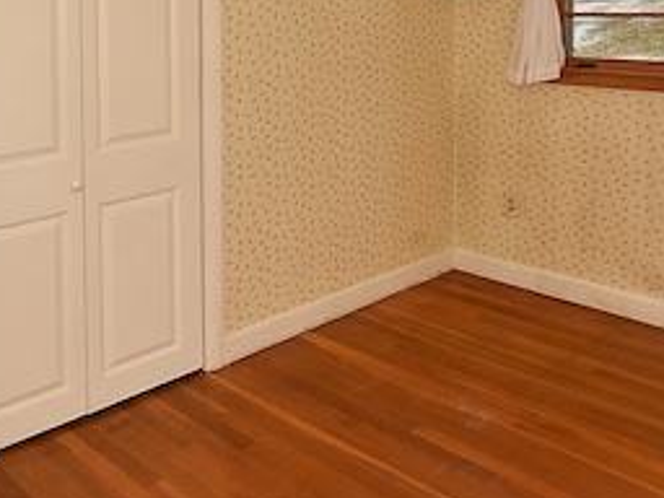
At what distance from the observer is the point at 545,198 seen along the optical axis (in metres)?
4.89

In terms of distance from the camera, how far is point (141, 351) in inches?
149

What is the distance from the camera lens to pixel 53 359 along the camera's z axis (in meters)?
3.48

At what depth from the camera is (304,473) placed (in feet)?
10.6

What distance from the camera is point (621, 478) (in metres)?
3.17

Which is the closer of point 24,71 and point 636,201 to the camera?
point 24,71

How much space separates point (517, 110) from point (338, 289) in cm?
138

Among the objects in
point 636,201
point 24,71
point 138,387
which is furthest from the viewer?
point 636,201

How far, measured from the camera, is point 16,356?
336 cm

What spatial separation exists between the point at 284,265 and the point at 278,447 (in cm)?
113

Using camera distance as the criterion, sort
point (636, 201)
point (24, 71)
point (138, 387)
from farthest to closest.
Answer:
point (636, 201) > point (138, 387) > point (24, 71)

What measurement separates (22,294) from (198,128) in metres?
1.00

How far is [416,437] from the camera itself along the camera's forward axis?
3.46 m

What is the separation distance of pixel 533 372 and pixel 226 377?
4.37 feet

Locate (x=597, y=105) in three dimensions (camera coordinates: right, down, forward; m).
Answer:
(1.34, -0.73, 4.58)

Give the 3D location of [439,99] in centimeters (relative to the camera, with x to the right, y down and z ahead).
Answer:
(60, -84, 507)

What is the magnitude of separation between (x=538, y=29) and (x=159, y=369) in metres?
2.53

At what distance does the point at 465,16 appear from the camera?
5.04 metres

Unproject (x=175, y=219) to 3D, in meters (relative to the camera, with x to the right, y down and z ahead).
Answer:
(-0.65, -0.13, 3.82)

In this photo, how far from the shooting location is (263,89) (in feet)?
13.3

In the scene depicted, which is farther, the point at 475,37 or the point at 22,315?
the point at 475,37

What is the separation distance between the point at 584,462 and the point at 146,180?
197 centimetres

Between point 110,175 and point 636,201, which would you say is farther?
point 636,201
